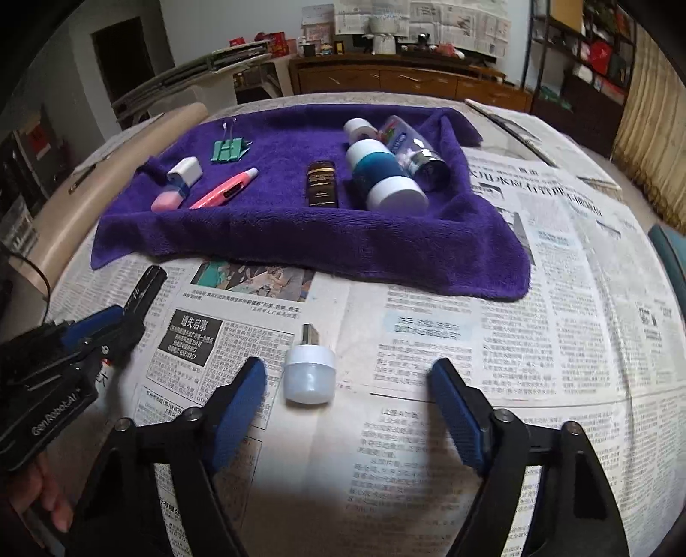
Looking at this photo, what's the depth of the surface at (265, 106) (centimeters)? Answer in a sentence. The estimated depth of the surface at (265, 106) from the camera is 39.8 cm.
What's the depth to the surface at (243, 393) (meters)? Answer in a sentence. Looking through the camera, the surface at (243, 393) is about 0.089 m away.
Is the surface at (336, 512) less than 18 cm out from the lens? yes
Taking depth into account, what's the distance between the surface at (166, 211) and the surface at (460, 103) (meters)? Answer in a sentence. Going straight from the surface at (166, 211) to the surface at (460, 103) covers 0.503 m.
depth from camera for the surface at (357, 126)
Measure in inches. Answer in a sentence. The estimated depth of the surface at (357, 126) from the camera is 8.4 in.
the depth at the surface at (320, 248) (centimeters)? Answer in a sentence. Measured from the camera, the surface at (320, 248) is 14.3 cm away.
